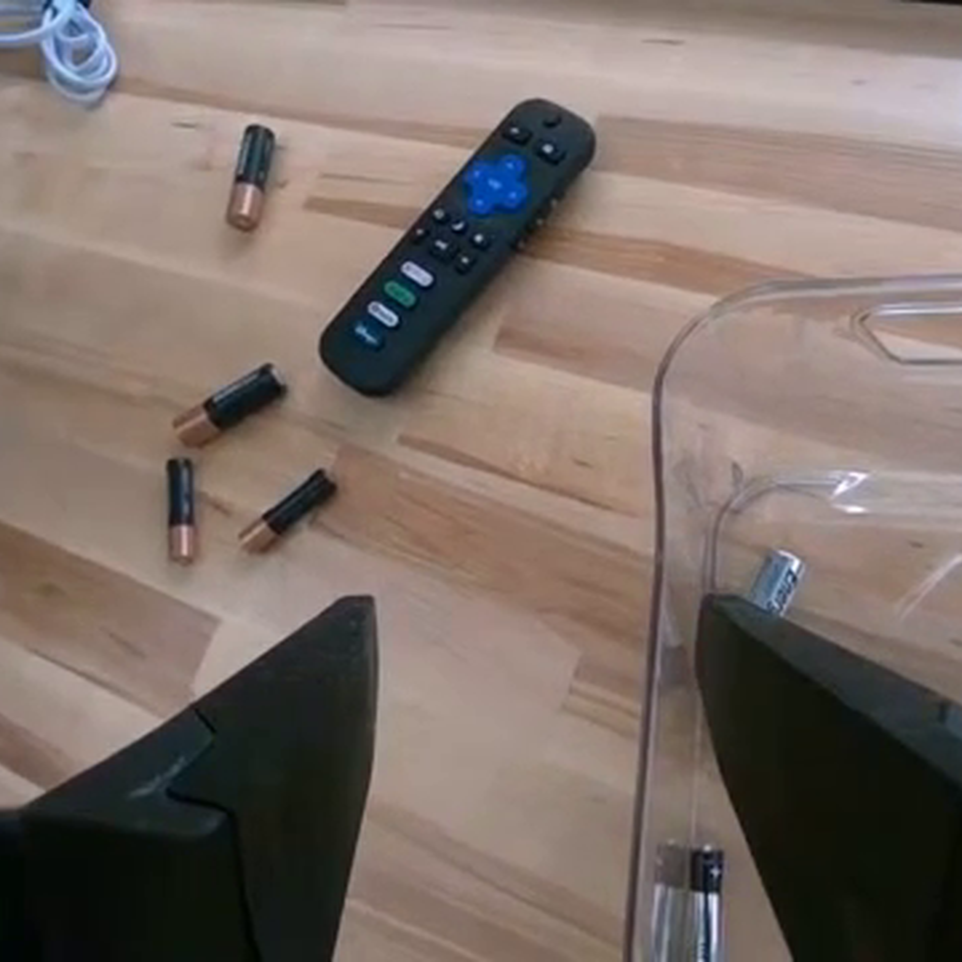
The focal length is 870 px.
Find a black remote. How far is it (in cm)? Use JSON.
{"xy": [495, 201], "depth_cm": 34.1}
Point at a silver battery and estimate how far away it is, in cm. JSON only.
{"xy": [781, 570], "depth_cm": 28.6}
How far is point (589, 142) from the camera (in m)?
0.340
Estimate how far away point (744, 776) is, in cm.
9.2
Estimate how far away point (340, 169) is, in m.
0.394
